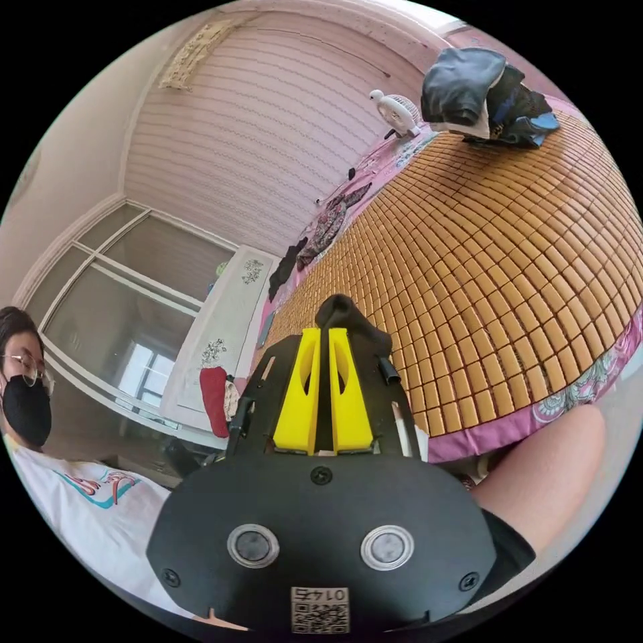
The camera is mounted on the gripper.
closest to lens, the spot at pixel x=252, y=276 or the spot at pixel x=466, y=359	the spot at pixel x=466, y=359
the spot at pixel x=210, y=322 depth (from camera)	124 cm
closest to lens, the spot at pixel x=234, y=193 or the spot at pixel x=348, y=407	the spot at pixel x=348, y=407
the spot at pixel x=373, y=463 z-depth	5 cm
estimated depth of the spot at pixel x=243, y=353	123 cm
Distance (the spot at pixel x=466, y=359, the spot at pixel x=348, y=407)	21 cm
